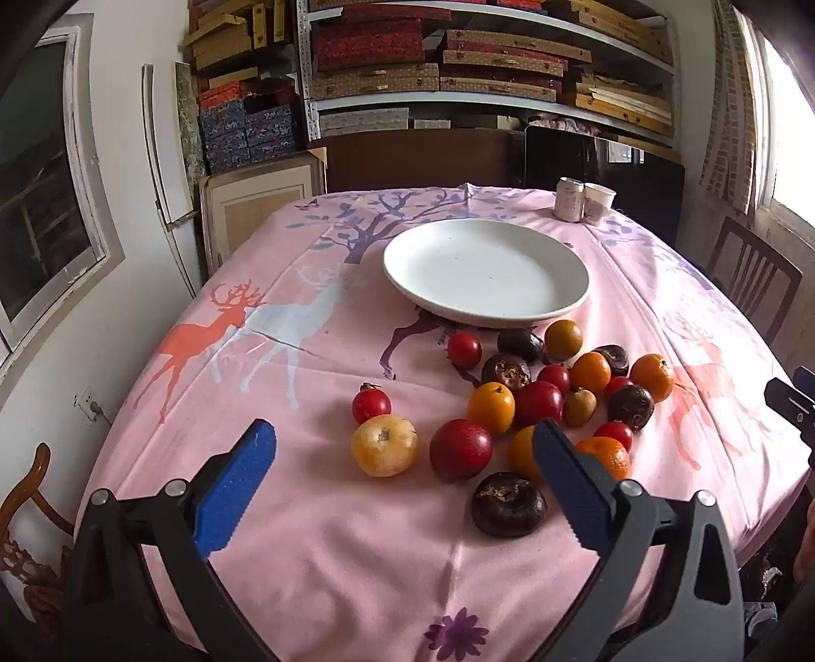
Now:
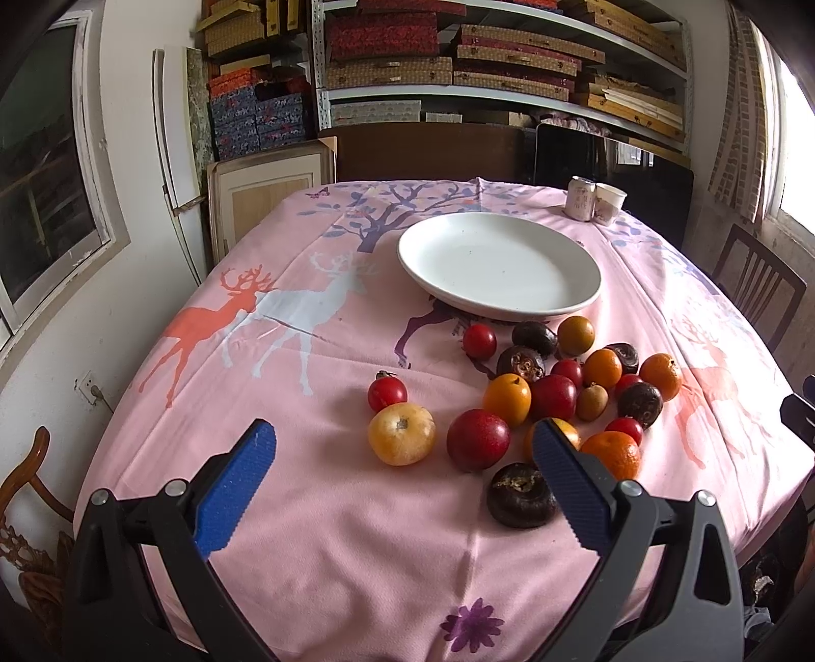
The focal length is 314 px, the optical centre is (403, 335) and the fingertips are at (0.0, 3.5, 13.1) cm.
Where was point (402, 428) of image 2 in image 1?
[384, 440]
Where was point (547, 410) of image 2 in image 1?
[533, 418]
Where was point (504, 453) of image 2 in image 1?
[486, 463]
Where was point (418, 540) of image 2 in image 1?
[401, 550]
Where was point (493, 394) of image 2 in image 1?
[476, 404]
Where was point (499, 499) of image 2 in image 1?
[482, 509]
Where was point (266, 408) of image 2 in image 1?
[260, 415]
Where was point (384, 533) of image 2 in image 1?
[367, 544]
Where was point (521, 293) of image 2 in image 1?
[507, 299]
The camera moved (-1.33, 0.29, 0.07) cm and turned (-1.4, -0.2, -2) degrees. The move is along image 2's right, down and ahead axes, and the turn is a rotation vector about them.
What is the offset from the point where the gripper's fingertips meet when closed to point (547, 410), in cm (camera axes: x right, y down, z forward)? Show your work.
In image 1: (533, 418)
Lens distortion: too large to triangulate
Estimated depth ≈ 20.0 cm
Right of the camera ≈ 10.2 cm
Down from the camera ≈ 5.3 cm
From the fingertips = (right, down, depth) − fingertips = (10.2, 5.3, 20.0) − (0.0, 3.5, 13.1) = (10.2, 1.8, 6.9) cm
Between the fingers? no
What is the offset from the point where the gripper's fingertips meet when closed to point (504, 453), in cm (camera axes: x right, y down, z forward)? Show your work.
In image 1: (486, 463)
Lens distortion: too large to triangulate
Estimated depth ≈ 18.3 cm
Right of the camera ≈ 6.4 cm
Down from the camera ≈ 7.5 cm
From the fingertips = (right, down, depth) − fingertips = (6.4, 7.5, 18.3) − (0.0, 3.5, 13.1) = (6.4, 4.0, 5.2) cm
Between the fingers? no
